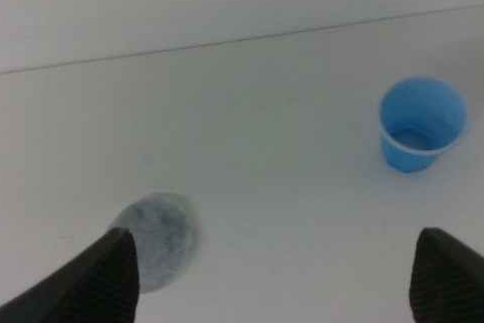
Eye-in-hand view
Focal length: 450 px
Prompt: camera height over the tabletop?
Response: It's 0.415m up.

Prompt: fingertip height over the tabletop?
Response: The tips are 0.295m up.

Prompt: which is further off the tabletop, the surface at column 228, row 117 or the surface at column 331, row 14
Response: The surface at column 331, row 14 is higher.

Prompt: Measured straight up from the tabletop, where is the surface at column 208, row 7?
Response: It's 0.065m up.

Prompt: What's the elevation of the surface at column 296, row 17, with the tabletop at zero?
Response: Its height is 0.029m.

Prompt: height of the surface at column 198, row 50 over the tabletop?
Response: Its height is 0.000m.

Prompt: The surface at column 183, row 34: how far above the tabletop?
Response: It's 0.031m up.

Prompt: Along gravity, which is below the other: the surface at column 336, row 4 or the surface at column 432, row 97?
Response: It's the surface at column 336, row 4.

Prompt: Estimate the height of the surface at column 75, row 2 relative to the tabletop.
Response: It's 0.106m up.

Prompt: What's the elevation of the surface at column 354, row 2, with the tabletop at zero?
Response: Its height is 0.036m.

